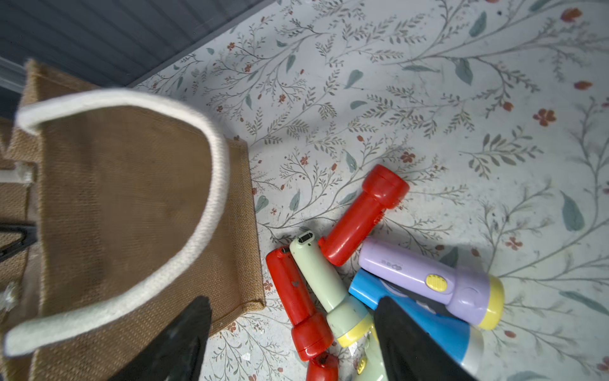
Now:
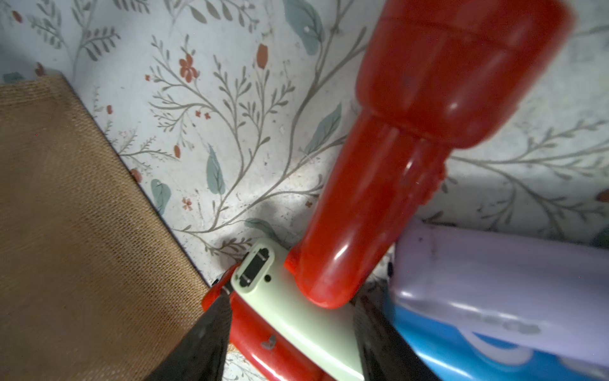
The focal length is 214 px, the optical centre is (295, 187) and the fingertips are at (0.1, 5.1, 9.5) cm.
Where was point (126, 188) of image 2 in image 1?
[247, 194]
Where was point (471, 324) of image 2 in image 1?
[382, 264]
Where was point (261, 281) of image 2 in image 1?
[306, 244]
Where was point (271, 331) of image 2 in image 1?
[297, 278]
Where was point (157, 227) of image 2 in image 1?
[251, 218]
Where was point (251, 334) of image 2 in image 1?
[286, 277]
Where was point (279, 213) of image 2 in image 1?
[318, 227]
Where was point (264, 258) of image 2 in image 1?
[310, 236]
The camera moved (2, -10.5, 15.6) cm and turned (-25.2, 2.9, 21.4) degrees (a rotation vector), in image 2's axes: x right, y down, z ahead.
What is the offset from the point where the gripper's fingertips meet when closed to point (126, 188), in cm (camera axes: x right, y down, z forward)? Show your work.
Match in image 1: (247, 194)
Lens distortion: small
With the camera's turn undone = (247, 194) rotated by (25.2, -2.9, -21.4) degrees = (220, 118)
Disparity in x = 220 - 126 = 94 px
Pixels from centre = 220 - 295 = -75 px
Depth = (focal length * move right - pixels from centre * move ahead) / disparity = (214 * 2 - (-75) * 15.6) / 94 = (428 - (-1170)) / 94 = 1598 / 94 = 17.0 cm
Right of the camera = (x - centre x) * depth / focal length = (126 - 295) * 17.0 / 214 = -13.4 cm
Down from the camera = (y - centre y) * depth / focal length = (188 - 187) * 17.0 / 214 = 0.1 cm
From the fingertips = (right, down, depth) - fingertips = (-13.4, 0.1, 17.0) - (0.1, 5.1, 9.5) = (-13.5, -5.0, 7.5) cm
Between the fingers? no
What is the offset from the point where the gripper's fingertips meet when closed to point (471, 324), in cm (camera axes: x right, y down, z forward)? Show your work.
Match in image 1: (382, 264)
Lens distortion: small
With the camera's turn undone = (382, 264) rotated by (25.2, -2.9, -21.4) degrees = (372, 135)
Disparity in y = 135 - 324 = -189 px
Pixels from centre = 135 - 187 = -52 px
Depth = (focal length * move down - pixels from centre * move ahead) / disparity = (214 * (-10.5) - (-52) * 15.6) / (-189) = (-2247 - (-811.2)) / (-189) = -1435.8 / (-189) = 7.6 cm
Right of the camera ≈ 6.3 cm
Down from the camera ≈ 4.6 cm
From the fingertips = (right, down, depth) - fingertips = (6.3, 4.6, 7.6) - (0.1, 5.1, 9.5) = (6.2, -0.5, -1.9) cm
Between the fingers? no
